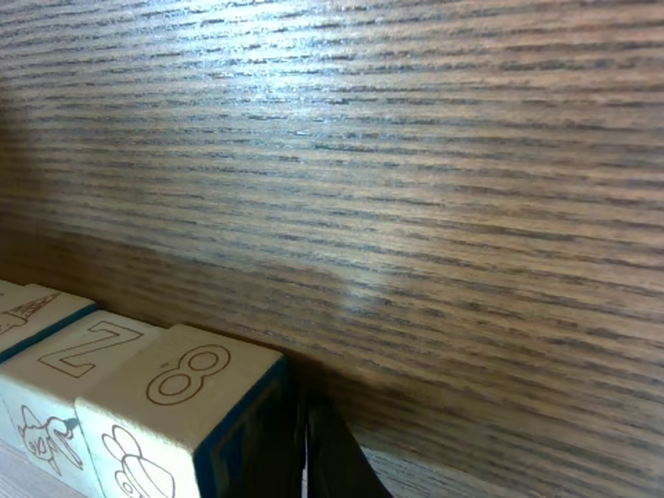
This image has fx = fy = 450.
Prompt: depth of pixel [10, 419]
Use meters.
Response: 0.101 m.

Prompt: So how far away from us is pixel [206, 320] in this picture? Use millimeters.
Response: 100 mm.

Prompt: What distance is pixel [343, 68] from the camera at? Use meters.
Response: 0.066 m.

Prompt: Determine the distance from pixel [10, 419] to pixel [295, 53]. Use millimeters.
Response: 105 mm.

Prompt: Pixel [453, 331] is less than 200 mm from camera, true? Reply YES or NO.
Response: YES.

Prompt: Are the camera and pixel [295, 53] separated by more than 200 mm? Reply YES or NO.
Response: NO.

